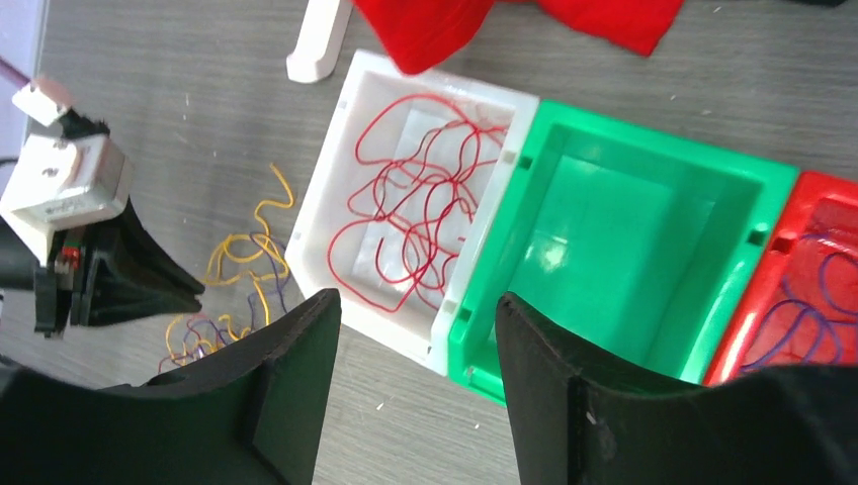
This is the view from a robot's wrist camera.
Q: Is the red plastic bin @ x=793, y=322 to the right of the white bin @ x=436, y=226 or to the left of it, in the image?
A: right
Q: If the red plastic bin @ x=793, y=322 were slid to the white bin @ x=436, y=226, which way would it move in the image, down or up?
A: up
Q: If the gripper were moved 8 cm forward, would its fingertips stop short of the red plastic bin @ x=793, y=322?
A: No
